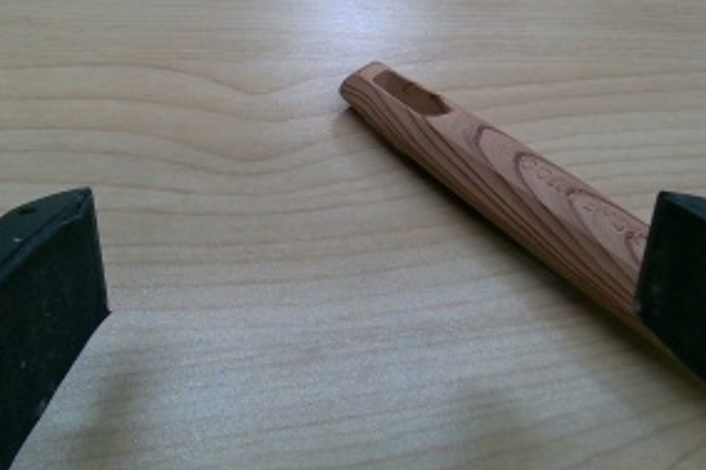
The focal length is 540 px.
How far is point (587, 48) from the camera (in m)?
0.187
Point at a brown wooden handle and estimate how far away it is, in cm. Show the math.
Position in the image: (585, 237)
Edges: (493, 220), (541, 157)
Span in pixels = sqrt((541 - 493)^2 + (220 - 157)^2) = 79 px
Physical span: about 1.9 cm
Distance = focal length * physical span / span in pixels = 540 * 1.9 / 79 = 13.0 cm
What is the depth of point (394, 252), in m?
0.131
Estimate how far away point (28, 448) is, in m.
0.098
